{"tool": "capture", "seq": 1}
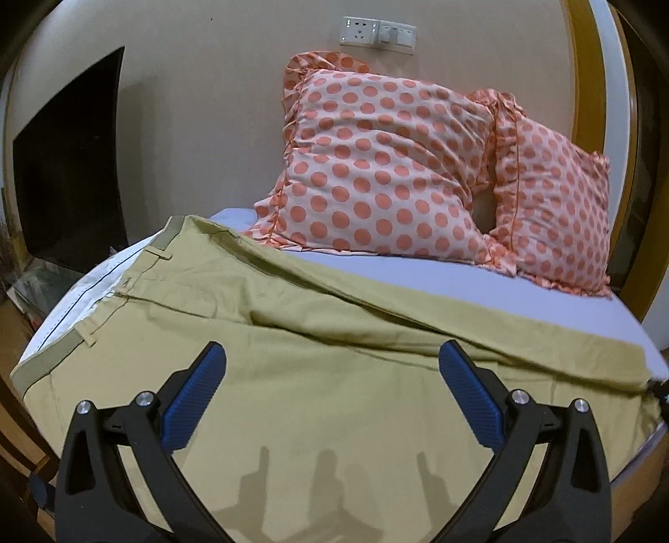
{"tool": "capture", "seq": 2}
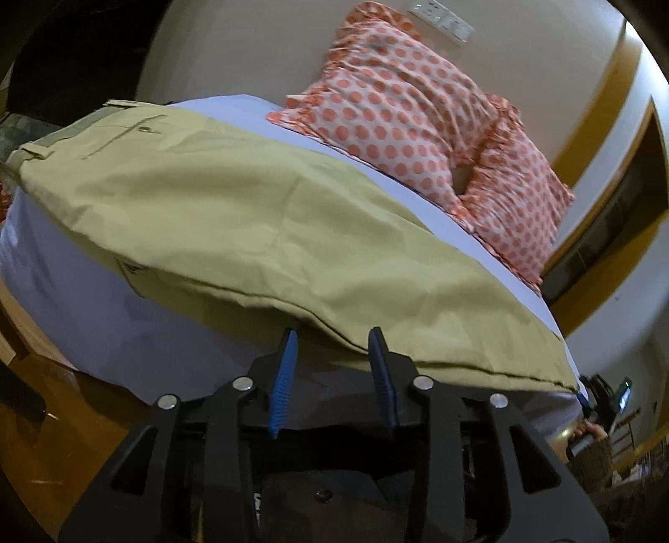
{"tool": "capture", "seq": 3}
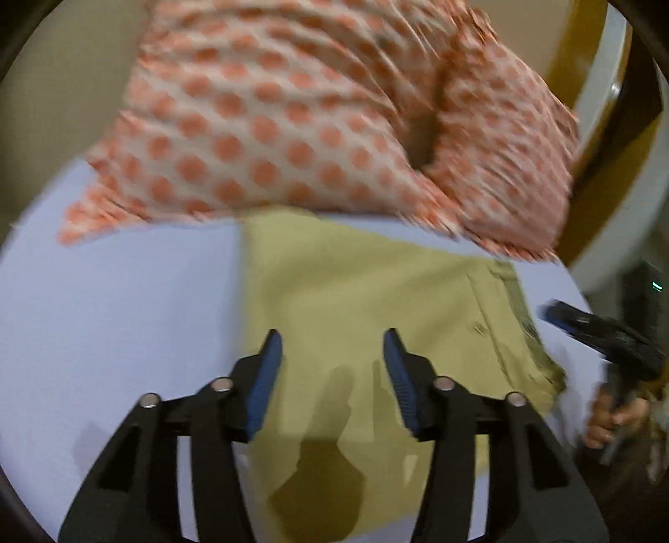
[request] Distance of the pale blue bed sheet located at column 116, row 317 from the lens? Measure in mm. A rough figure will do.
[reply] 152
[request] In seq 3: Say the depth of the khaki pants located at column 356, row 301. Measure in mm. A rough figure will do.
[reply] 205
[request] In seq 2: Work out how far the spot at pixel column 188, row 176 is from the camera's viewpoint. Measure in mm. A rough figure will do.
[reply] 152
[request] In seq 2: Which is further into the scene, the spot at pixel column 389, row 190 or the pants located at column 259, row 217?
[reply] spot at pixel column 389, row 190
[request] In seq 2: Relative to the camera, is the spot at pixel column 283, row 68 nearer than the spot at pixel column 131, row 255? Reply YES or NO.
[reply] NO
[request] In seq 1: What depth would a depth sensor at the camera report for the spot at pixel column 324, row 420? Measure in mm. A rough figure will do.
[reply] 177
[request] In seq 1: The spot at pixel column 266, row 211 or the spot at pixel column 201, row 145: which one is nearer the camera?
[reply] spot at pixel column 266, row 211
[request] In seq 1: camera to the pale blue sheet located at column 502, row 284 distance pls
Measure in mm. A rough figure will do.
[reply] 400
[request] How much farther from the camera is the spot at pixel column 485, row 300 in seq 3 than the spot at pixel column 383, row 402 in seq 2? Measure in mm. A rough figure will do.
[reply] 177
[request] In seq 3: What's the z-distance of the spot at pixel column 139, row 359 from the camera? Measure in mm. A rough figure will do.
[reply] 141
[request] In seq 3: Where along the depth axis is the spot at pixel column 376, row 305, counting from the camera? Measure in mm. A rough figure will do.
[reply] 207
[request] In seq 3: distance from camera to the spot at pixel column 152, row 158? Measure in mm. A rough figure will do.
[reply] 199
